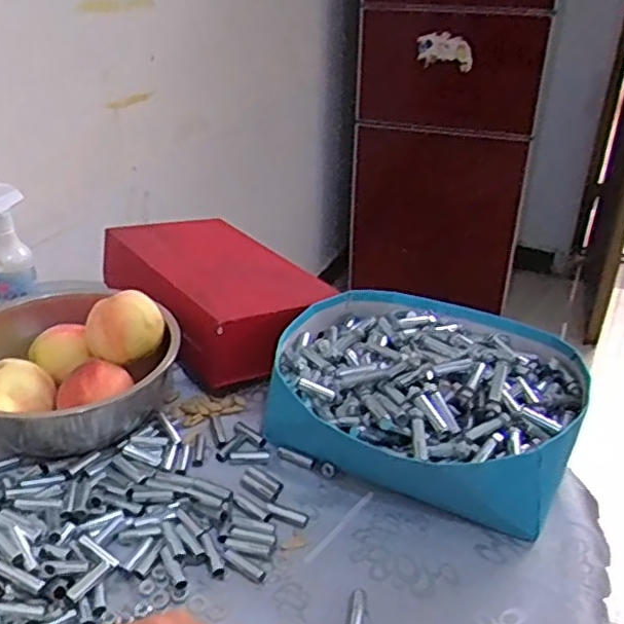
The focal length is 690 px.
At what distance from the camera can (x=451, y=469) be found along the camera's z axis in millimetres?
567

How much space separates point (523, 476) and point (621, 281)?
7.691 feet

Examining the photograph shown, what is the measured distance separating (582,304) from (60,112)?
2.15m

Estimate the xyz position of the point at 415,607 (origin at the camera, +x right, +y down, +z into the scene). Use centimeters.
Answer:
(8.2, 23.4, 54.1)

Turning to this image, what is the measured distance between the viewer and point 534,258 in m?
2.80

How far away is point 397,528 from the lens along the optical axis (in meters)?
0.61

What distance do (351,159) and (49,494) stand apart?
1.87 metres

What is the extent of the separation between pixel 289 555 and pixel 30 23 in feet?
3.11

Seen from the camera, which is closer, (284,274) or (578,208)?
(284,274)

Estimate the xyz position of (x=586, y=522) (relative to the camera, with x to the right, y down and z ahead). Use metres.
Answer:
(0.248, 0.191, 0.625)

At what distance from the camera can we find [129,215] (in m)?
1.37

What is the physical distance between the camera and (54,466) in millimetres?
636

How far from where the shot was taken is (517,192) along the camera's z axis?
2242 millimetres

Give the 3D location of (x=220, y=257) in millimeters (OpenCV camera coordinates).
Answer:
(-119, -71, 895)

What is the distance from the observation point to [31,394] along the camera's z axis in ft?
2.21

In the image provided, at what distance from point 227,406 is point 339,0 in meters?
1.62

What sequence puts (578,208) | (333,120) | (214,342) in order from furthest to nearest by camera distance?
1. (578,208)
2. (333,120)
3. (214,342)

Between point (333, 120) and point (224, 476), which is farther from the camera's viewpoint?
point (333, 120)

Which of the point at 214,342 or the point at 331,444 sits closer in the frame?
the point at 331,444

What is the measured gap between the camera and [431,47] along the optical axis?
1.94 meters

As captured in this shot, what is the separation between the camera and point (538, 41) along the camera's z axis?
174.7 centimetres

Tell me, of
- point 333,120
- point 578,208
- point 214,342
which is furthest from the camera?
point 578,208

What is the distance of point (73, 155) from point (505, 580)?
1.01m
